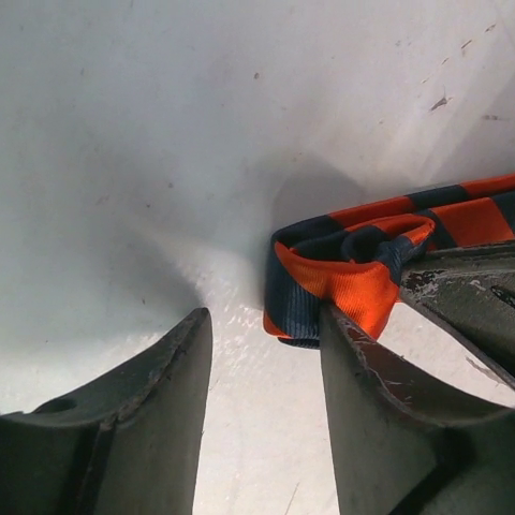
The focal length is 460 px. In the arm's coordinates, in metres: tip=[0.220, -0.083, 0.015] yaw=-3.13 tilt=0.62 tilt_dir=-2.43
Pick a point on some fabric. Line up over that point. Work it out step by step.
Fabric: at (338, 254)
Going straight down, the gripper lands at: (256, 309)
Offset right in the picture: about 0.027 m
Offset up in the picture: about 0.017 m
Picture right, in the arm's axes = (cos(yaw), sin(yaw)) = (cos(-3.13), sin(-3.13)) = (-1.000, -0.012)
Picture up, in the arm's axes = (-sin(yaw), cos(yaw)) = (0.012, -1.000)
Move = offset right * picture right + offset up * picture up = 0.027 * (-1.000, -0.012) + 0.017 * (0.012, -1.000) = (-0.027, -0.017) m
Target = tip + move = (0.220, -0.083) + (-0.027, -0.017) = (0.193, -0.100) m
Distance to move = sqrt((-0.027)^2 + (-0.017)^2) = 0.032 m
Lined up already (within 0.02 m)? 0.032 >= 0.02, so no
